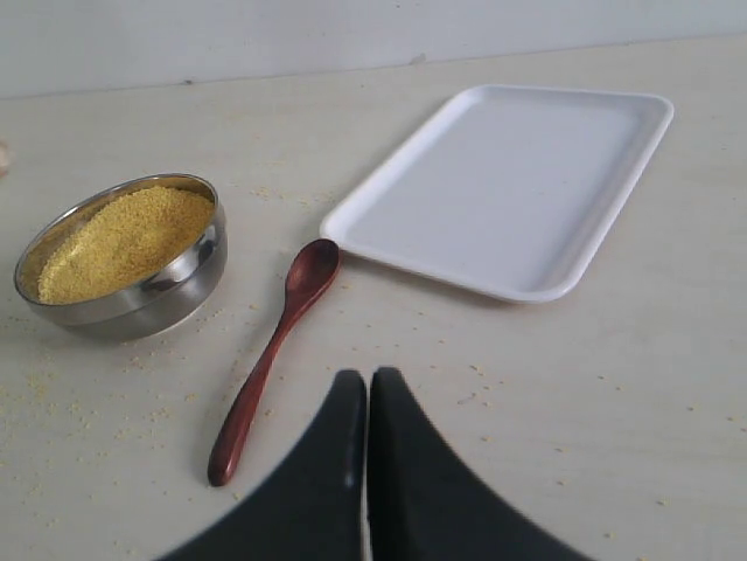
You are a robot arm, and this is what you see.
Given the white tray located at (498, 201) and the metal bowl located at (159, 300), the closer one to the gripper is the metal bowl.
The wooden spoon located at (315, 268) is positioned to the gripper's left.
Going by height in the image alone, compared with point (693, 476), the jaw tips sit higher.
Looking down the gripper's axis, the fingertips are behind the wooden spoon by 28 cm.
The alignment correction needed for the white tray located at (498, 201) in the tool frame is 10 cm to the right and 4 cm down.
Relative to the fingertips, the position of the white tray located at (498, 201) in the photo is higher.
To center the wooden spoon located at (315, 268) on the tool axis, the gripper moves 4 cm to the left and 8 cm down.
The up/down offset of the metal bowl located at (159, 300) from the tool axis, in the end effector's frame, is 8 cm down.
